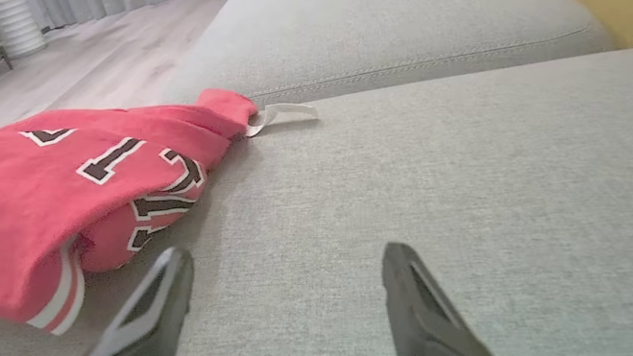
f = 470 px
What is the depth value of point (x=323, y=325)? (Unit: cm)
17.8 centimeters, roughly.
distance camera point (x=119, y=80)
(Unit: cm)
204.0 centimeters.
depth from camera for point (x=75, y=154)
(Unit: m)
0.204 meters from the camera.
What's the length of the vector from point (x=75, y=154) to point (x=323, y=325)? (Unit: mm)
It's about 131 millimeters.
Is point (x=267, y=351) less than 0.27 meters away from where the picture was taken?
yes
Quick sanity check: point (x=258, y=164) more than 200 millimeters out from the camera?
yes
